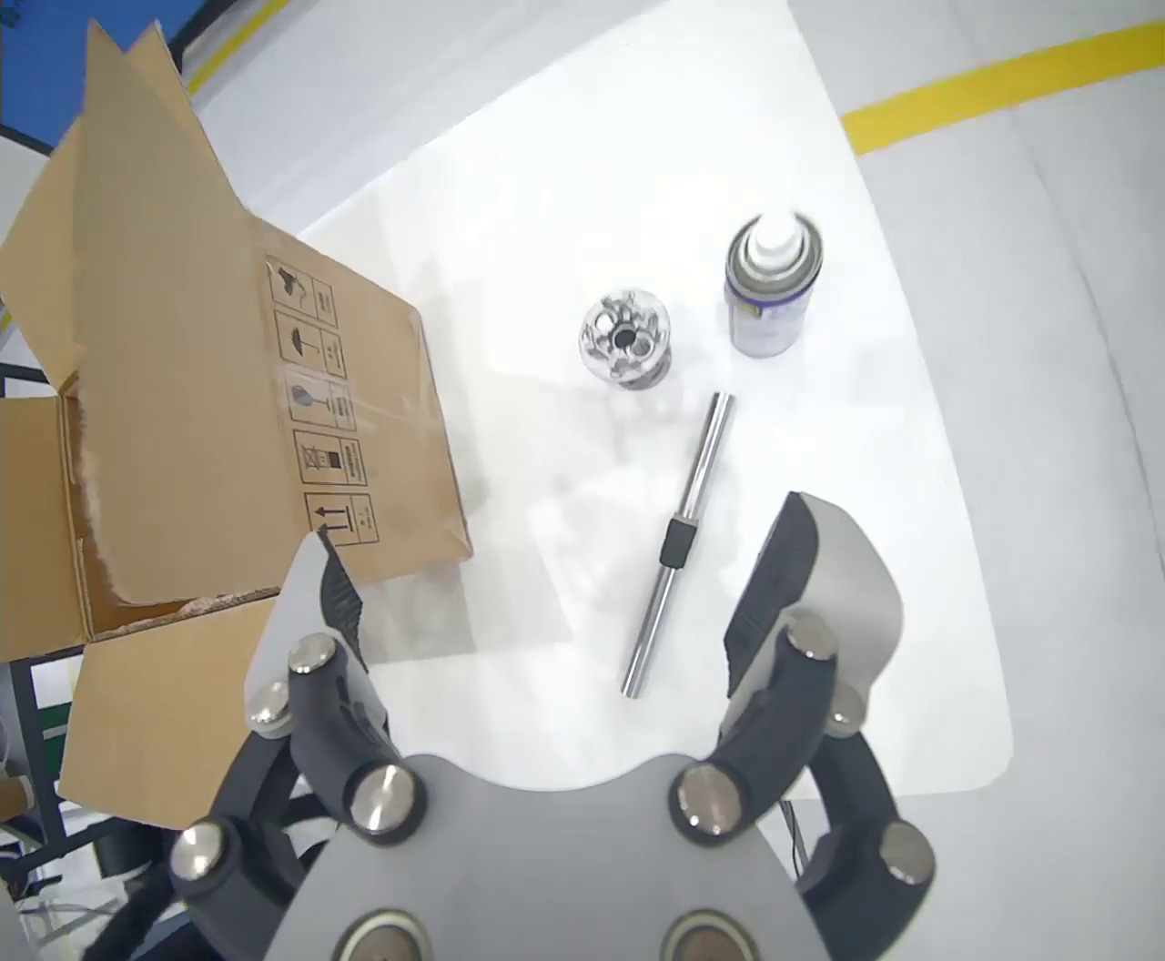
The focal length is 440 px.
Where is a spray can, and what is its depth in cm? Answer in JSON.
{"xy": [774, 255], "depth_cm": 19.5}
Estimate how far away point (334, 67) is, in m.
1.35
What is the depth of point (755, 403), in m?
0.30
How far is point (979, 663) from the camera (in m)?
0.25
